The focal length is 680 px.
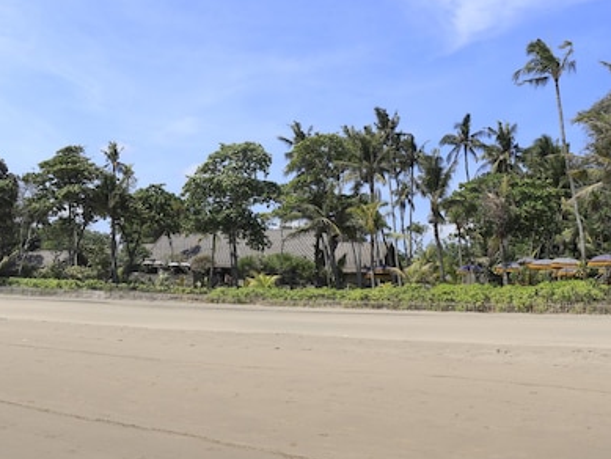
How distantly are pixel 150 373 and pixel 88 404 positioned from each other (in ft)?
7.60

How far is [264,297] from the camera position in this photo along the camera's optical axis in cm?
3330

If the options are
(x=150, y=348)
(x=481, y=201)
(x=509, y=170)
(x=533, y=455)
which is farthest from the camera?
(x=509, y=170)

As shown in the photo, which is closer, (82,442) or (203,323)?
(82,442)

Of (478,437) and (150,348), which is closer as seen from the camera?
(478,437)

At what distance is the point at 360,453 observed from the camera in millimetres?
6257

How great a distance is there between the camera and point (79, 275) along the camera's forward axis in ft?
147

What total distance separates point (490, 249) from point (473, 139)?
11.5 metres

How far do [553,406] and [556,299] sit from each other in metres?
17.3

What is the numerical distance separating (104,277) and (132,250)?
158 inches

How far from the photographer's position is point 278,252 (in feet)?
180

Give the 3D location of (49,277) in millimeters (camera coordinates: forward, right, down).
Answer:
(45506, -17501, 3293)

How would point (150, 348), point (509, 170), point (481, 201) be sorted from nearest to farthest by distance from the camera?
point (150, 348) < point (481, 201) < point (509, 170)

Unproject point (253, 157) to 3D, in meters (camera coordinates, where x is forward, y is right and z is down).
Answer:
(41.87, -3.21, -4.41)

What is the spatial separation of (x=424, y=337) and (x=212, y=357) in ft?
20.9

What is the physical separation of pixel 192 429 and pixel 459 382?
4287 millimetres

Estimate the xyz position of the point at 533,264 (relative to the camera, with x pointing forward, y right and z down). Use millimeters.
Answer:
(37299, 11990, 1855)

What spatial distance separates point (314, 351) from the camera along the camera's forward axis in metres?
13.5

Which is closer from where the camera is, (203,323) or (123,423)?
(123,423)

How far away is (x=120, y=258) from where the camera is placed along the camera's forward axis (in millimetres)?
55572

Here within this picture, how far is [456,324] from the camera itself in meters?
20.5

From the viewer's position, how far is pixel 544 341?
15293 mm

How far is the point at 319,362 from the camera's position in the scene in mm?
11866
